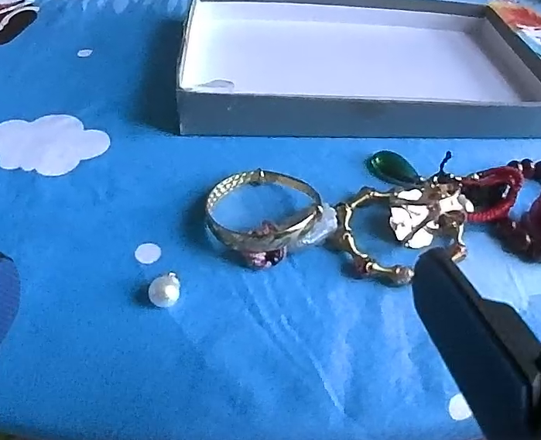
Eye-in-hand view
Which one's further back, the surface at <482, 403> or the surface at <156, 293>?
surface at <156, 293>
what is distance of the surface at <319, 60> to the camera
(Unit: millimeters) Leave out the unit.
366
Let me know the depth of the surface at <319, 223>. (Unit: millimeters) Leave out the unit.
239
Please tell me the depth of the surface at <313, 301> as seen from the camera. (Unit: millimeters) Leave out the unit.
223
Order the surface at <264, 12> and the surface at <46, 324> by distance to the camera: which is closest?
surface at <46, 324>
